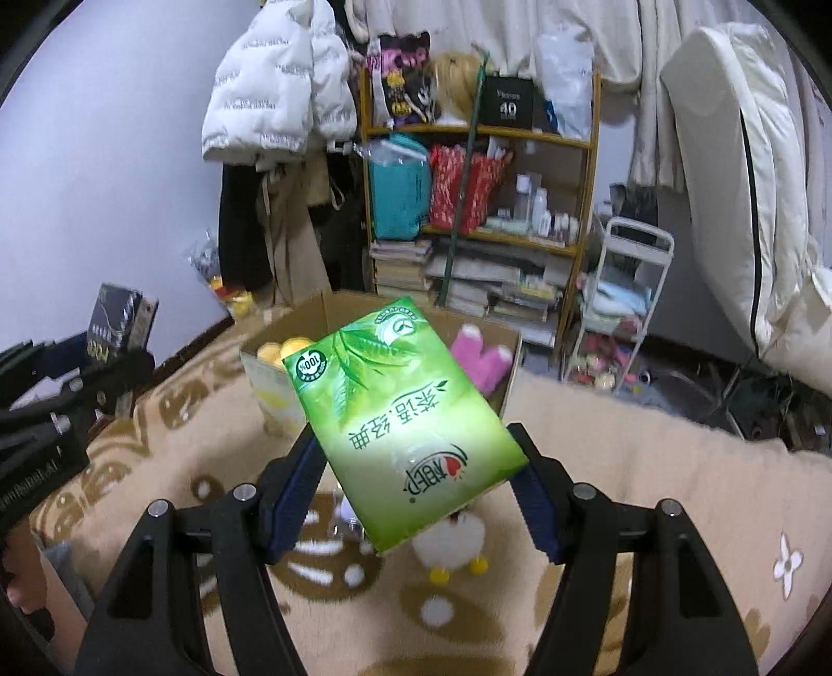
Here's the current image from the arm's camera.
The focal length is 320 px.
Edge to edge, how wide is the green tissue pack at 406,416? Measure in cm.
It measures about 5.0 centimetres.
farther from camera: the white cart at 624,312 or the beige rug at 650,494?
Farther: the white cart
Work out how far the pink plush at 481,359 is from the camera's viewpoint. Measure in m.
Around 0.311 metres.
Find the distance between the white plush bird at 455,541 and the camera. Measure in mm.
About 211 millimetres.
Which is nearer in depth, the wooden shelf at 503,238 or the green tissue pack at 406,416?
The green tissue pack is nearer the lens.
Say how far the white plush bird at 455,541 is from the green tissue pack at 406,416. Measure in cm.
My estimate is 17.9 centimetres.
